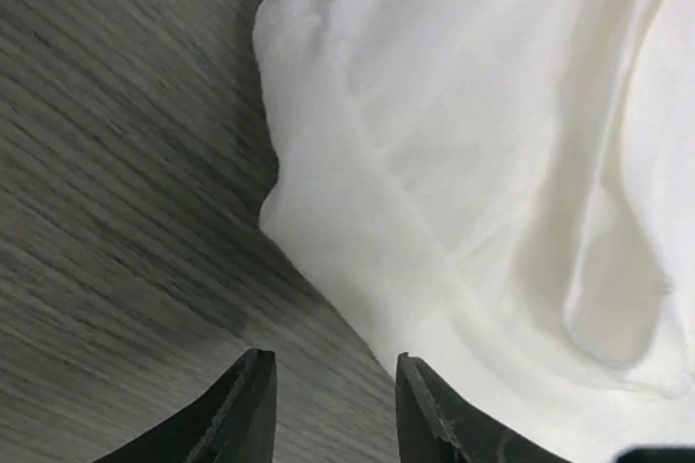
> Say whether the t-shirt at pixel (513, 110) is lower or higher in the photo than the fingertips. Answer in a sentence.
The t-shirt at pixel (513, 110) is higher in the photo.
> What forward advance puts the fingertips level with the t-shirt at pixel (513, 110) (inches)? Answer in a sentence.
The t-shirt at pixel (513, 110) lies ahead of the gripper tips, along the gripper axis, by 2.8 inches.
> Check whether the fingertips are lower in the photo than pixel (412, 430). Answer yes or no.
No.
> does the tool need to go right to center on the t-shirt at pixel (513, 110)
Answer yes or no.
Yes
